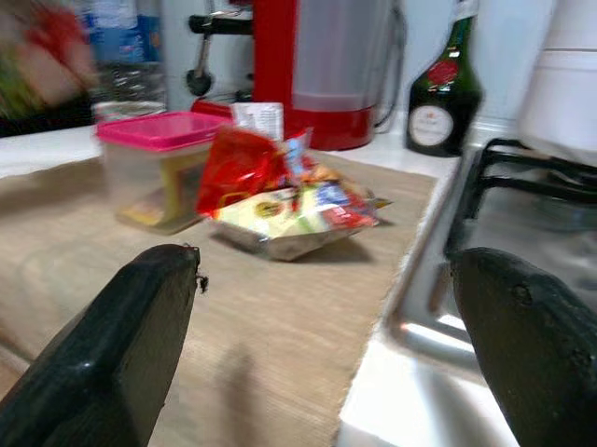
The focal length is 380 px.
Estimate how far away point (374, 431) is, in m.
0.13
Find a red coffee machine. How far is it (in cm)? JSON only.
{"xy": [322, 50], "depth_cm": 43.8}
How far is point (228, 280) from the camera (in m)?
0.20
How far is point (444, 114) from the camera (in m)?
0.47
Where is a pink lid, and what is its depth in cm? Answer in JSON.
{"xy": [162, 134], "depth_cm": 22.5}
